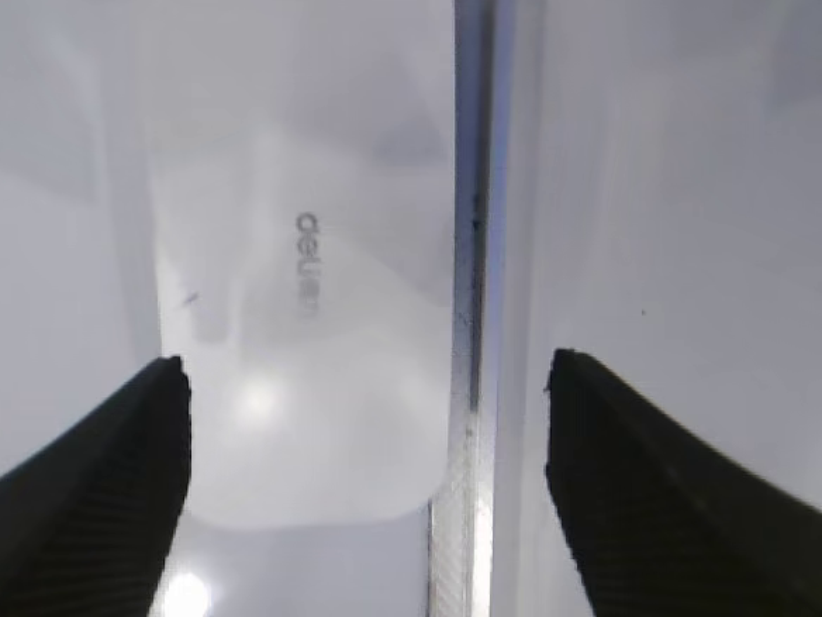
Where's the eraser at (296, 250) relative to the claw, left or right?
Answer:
left
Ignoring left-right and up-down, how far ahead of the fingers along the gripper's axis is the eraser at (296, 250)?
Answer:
1.3 in
